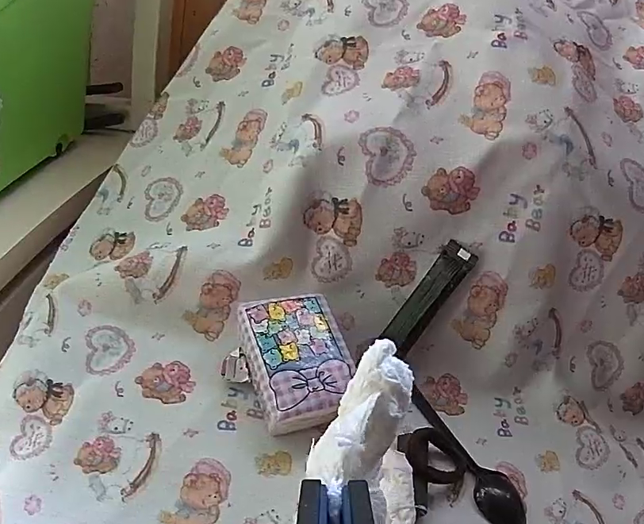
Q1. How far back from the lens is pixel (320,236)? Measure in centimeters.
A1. 30.4 cm.

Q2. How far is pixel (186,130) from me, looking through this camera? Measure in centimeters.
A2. Estimated at 36.3 cm.

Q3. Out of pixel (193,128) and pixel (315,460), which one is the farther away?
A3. That would be pixel (193,128).

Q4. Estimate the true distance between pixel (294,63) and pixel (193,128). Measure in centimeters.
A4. Somewhere around 9.1 cm.

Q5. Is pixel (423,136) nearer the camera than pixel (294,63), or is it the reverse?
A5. Pixel (423,136) is nearer.

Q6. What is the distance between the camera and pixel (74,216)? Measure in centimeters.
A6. Roughly 38.8 cm from the viewpoint.

